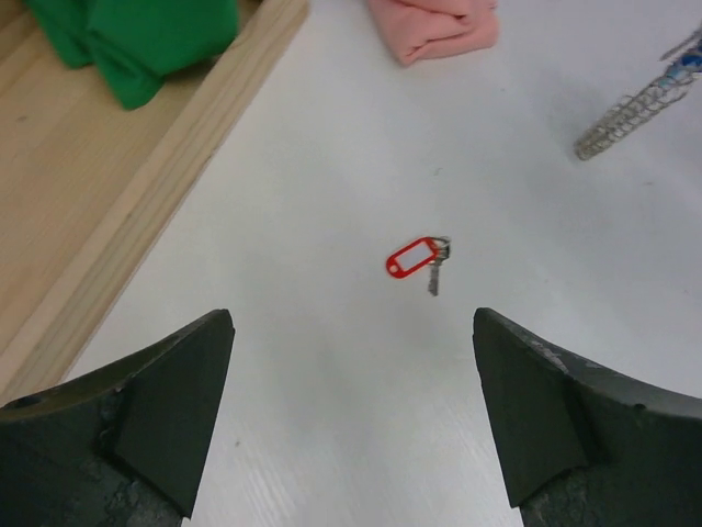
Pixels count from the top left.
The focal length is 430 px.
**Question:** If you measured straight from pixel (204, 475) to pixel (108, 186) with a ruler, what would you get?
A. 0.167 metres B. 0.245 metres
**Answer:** B.

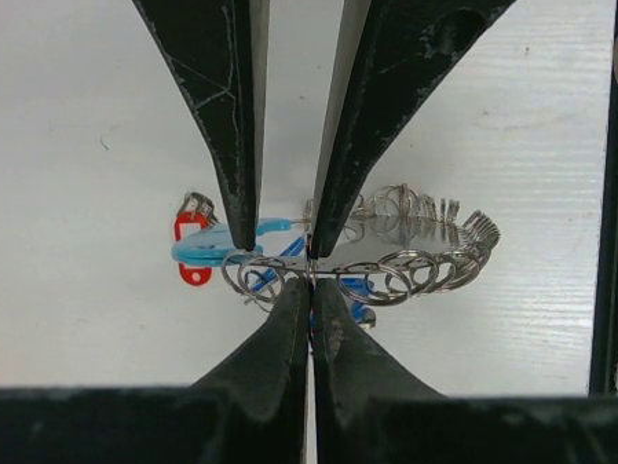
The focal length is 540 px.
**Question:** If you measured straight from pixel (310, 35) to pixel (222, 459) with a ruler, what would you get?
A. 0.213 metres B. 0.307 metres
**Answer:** B.

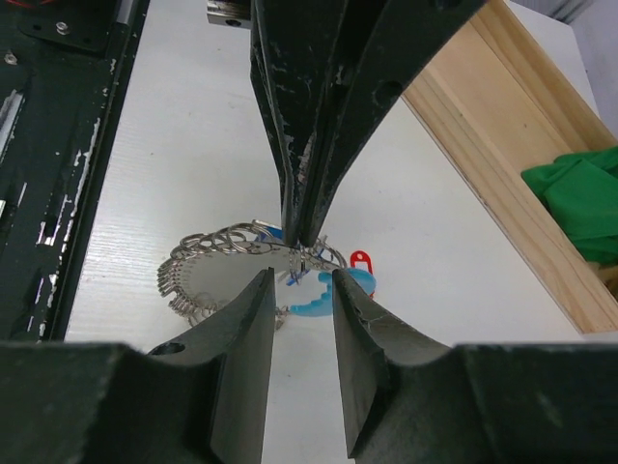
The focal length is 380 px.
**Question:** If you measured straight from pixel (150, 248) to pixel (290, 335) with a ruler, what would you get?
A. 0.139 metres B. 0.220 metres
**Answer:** A.

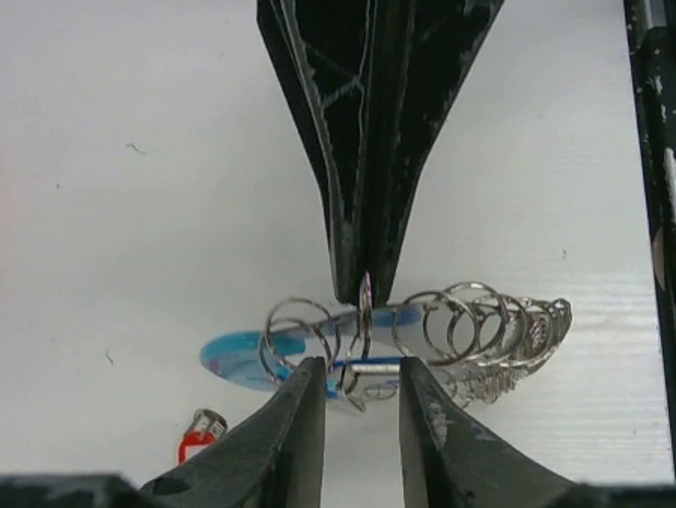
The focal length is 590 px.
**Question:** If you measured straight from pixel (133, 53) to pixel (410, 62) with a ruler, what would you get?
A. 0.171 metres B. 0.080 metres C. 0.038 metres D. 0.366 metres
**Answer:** D.

